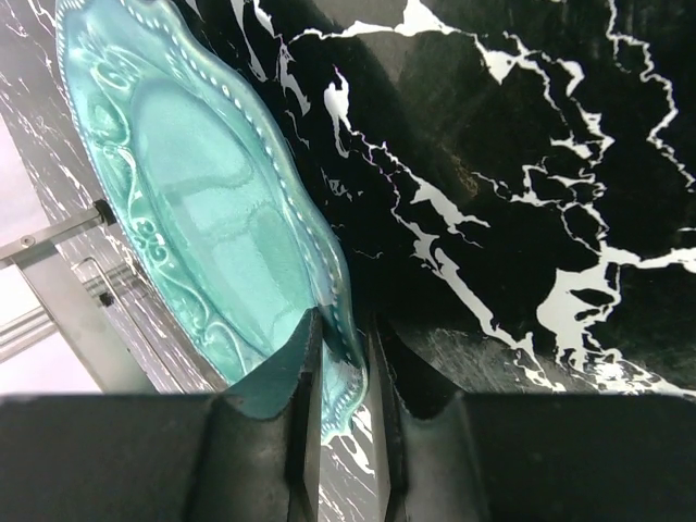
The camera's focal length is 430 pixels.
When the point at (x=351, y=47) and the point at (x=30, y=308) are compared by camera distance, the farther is the point at (x=30, y=308).
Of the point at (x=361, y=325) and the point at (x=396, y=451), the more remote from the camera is the point at (x=361, y=325).
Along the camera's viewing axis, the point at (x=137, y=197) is 22.1 centimetres out.
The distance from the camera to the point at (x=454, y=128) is 9.5 centimetres.
